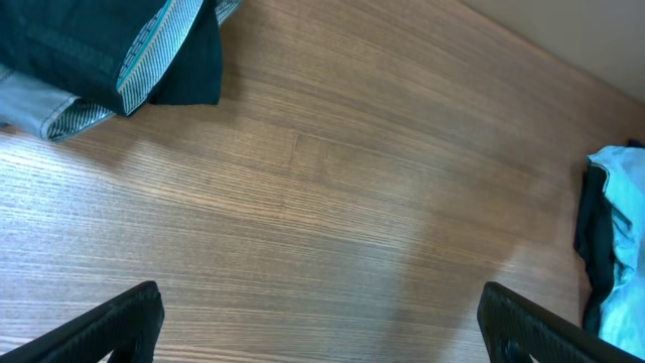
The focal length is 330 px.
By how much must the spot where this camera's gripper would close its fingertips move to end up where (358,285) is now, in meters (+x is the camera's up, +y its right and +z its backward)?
(-0.078, 0.039, -0.257)

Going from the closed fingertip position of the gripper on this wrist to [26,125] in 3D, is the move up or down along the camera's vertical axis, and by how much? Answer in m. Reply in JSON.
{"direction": "up", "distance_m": 0.069}

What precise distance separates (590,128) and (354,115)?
18.60 inches

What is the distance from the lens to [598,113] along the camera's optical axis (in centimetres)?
58.7

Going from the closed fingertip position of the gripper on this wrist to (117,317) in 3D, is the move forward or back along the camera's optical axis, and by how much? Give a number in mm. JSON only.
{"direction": "back", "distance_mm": 20}

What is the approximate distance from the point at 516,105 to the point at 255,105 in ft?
1.328

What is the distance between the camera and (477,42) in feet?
1.602

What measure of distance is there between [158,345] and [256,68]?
10.91 inches

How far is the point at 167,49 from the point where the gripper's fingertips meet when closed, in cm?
22.2

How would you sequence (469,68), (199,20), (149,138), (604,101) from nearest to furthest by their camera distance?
(199,20) → (149,138) → (469,68) → (604,101)

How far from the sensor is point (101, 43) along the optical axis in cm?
19.7

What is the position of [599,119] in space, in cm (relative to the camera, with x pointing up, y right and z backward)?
(11.3, 50.0, -58.6)

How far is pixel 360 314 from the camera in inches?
13.70

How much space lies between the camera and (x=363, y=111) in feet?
1.281

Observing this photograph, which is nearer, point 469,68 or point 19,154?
point 19,154

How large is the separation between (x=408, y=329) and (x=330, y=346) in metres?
0.098

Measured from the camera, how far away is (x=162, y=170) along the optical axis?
296mm

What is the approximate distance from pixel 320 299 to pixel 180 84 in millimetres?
240

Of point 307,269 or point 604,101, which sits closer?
point 307,269

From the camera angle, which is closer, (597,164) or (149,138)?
(149,138)

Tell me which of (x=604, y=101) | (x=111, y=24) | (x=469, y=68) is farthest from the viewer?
(x=604, y=101)

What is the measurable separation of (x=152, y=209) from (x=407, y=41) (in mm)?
368

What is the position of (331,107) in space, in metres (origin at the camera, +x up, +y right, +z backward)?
(0.085, 0.009, -0.374)

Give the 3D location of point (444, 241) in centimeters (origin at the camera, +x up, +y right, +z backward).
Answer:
(-7.4, 15.2, -40.7)

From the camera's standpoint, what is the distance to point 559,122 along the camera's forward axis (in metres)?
0.538

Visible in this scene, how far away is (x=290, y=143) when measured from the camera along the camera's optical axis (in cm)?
34.8

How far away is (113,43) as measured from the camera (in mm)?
200
